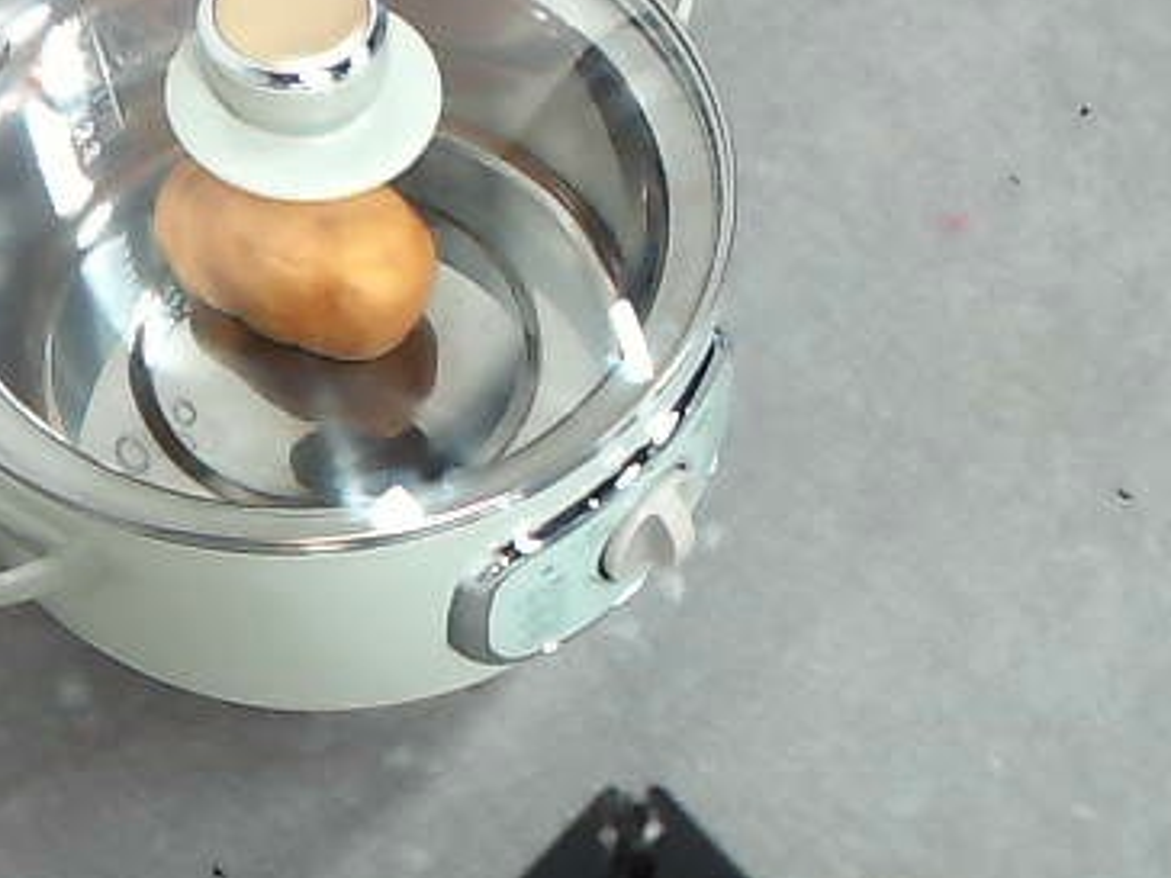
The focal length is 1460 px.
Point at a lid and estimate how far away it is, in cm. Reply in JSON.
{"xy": [65, 120], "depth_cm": 44.2}
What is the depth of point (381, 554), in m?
0.368
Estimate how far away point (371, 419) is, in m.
0.506
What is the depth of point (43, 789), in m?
0.464
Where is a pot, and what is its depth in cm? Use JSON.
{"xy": [252, 577], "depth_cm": 37.1}
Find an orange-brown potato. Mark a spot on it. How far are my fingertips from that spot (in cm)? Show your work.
Where the fingertips would meet: pixel (631, 837), depth ≈ 13.3 cm
Orange-brown potato: pixel (300, 262), depth ≈ 44.8 cm
Forward = object depth - fingertip depth = 44.8 - 13.3 = 31.5 cm
Right of the fingertips ≈ -10.1 cm
Down from the fingertips ≈ -11.3 cm
Total distance = sqrt(forward^2 + right^2 + down^2) = sqrt(31.5^2 + (-10.1)^2 + (-11.3)^2) = 35.0 cm
